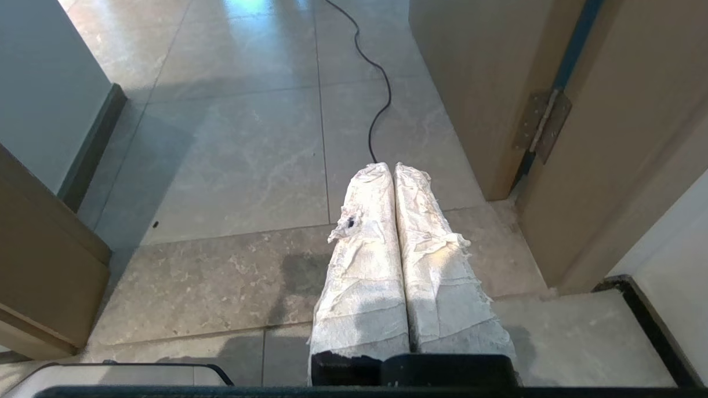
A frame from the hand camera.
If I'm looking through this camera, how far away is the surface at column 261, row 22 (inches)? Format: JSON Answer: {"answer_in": 66.0}
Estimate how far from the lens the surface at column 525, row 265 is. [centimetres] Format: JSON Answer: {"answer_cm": 84.2}
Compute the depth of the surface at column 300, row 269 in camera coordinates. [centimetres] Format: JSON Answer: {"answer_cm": 86.1}
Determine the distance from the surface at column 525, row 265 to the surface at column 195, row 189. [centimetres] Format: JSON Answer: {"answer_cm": 86.2}
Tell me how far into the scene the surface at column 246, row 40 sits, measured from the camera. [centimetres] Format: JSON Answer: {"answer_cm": 157.6}
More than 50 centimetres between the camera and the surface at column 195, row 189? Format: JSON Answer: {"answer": true}
